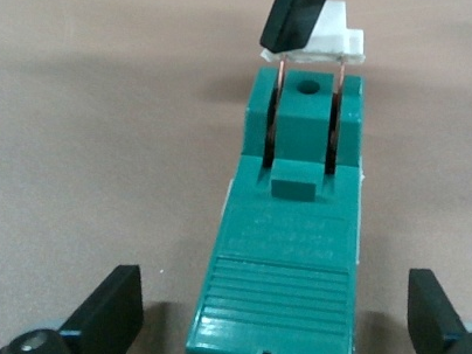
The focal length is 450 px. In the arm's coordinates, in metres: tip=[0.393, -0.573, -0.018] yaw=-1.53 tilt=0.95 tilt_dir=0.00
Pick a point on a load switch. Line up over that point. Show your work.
Load switch: pixel (295, 236)
Where the gripper would land: (275, 294)
Gap right in the image: about 0.006 m
Gap up in the image: about -0.004 m
Image right, in the arm's axes = (cos(yaw), sin(yaw)) = (cos(-1.53), sin(-1.53)) = (0.041, -0.999)
Image up, in the arm's axes = (-sin(yaw), cos(yaw)) = (0.999, 0.041)
Move = gap right * image right + gap up * image up = 0.006 * (0.041, -0.999) + (-0.004) * (0.999, 0.041) = (-0.004, -0.006) m
New position = tip + move = (0.393, -0.573) + (-0.004, -0.006) = (0.389, -0.579) m
Distance to move = sqrt((-0.004)^2 + (-0.006)^2) = 0.007 m
Lined up before the move (within 0.02 m)? 0.007 < 0.02, so yes
